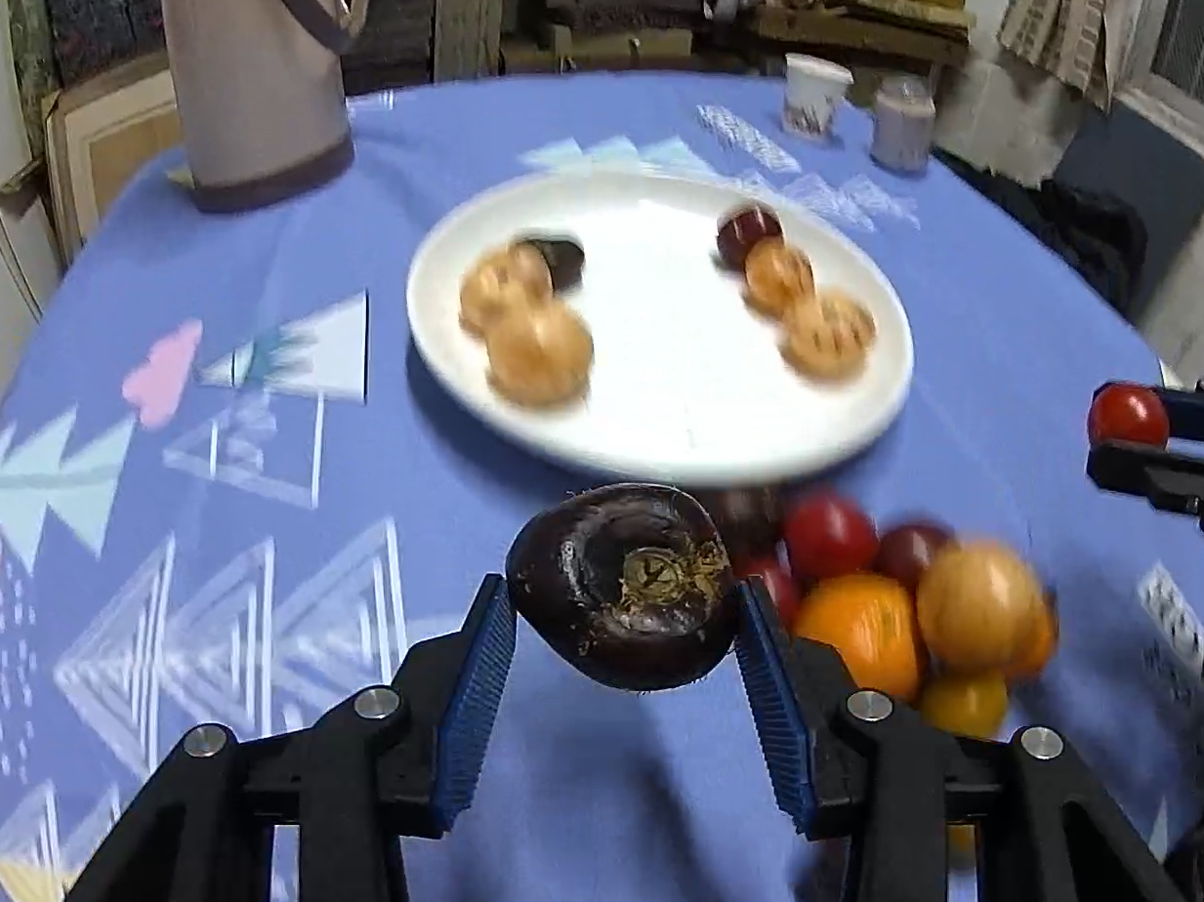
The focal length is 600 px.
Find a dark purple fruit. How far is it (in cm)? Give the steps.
Position in the image: (624, 599)
Edge pixels: (513, 607), (733, 572)
Span in the image = sqrt((733 - 513)**2 + (607 - 572)**2) = 223 px
Physical span ~ 4.3 cm
Depth = focal length * physical span / span in the image = 600 * 4.3 / 223 = 11.6 cm
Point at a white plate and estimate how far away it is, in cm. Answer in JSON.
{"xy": [683, 419], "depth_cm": 26.4}
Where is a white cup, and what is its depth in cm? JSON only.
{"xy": [814, 97], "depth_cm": 52.7}
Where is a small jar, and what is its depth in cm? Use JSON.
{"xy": [902, 121], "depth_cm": 49.4}
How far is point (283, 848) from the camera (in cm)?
13.3
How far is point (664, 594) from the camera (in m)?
0.110
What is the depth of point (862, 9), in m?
1.179
